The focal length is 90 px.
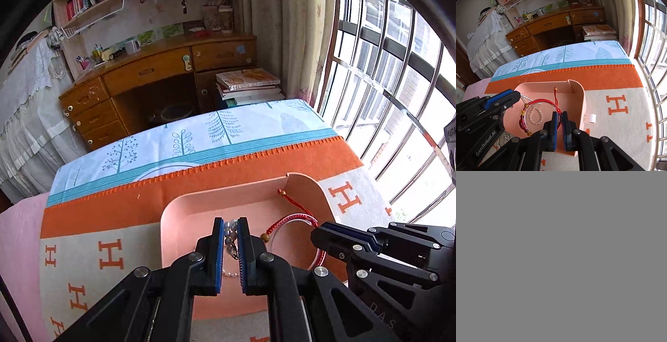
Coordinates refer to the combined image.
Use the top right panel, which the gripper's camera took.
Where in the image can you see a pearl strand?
(522, 98)

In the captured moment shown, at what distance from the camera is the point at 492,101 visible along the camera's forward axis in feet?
0.335

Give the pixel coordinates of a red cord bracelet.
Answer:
[542,101]

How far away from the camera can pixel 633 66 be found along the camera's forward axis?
0.643 ft

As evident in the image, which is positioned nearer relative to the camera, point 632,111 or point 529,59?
point 632,111

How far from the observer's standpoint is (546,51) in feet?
1.188

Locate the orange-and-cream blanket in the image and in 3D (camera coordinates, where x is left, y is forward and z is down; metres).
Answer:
(611, 80), at (-0.121, 0.198, -0.014)

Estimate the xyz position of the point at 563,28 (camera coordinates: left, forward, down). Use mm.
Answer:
(-26, 928, -693)

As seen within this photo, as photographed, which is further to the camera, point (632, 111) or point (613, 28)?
point (613, 28)

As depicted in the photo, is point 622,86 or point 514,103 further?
point 622,86

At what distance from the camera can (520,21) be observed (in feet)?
3.347

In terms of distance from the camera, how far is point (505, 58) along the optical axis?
1.077 m

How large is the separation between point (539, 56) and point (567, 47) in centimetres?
11.6

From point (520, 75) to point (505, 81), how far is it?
0.291 ft

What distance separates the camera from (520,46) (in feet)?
3.457

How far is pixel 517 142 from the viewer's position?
0.193 ft

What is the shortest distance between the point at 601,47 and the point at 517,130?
365mm

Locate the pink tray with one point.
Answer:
[579, 101]

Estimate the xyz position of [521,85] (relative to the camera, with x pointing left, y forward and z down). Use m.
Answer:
(0.101, 0.218, -0.001)

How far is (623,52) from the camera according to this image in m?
0.238

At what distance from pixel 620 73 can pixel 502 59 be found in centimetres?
144.8
